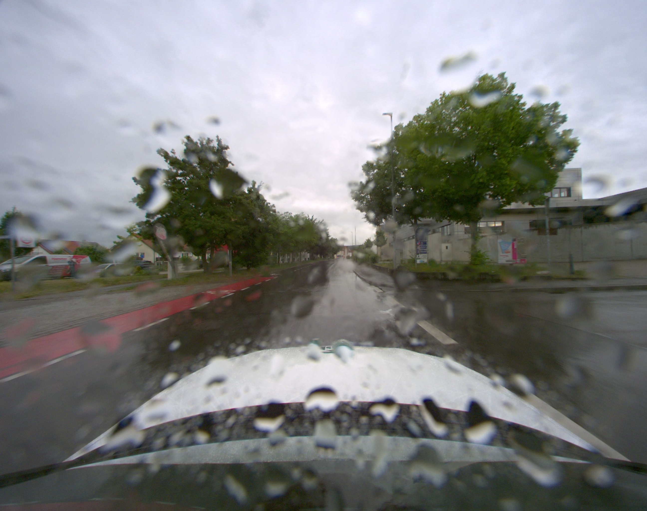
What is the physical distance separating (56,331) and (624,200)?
1809 inches

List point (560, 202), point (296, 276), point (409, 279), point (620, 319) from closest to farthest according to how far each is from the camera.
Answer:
1. point (620, 319)
2. point (409, 279)
3. point (560, 202)
4. point (296, 276)

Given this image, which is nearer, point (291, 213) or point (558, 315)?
point (558, 315)

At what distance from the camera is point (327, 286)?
12.1m

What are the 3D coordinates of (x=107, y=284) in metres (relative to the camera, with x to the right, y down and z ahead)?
(-12.55, 1.69, 13.76)

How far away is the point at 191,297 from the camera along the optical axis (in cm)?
903

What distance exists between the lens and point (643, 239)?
13829mm

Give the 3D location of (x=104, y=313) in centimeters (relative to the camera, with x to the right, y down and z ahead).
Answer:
(-603, 159, 654)

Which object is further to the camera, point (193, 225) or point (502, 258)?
point (193, 225)

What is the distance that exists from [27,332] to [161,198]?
12.2 meters

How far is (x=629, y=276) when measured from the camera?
848 centimetres

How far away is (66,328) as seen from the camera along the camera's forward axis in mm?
5262

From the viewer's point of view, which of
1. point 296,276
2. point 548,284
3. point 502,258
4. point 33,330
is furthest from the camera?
point 296,276

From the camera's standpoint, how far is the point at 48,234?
11.1 meters

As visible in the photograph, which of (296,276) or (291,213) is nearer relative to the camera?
(291,213)

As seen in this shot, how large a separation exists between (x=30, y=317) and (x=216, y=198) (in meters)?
9.81

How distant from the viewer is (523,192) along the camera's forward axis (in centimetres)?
1308

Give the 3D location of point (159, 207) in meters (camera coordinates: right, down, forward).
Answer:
(-9.55, -2.61, 13.71)

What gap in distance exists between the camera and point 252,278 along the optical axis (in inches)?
642

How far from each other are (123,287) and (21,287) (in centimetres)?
390

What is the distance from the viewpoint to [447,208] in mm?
14350

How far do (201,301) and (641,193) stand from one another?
5140 cm

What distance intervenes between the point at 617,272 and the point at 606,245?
6.84m
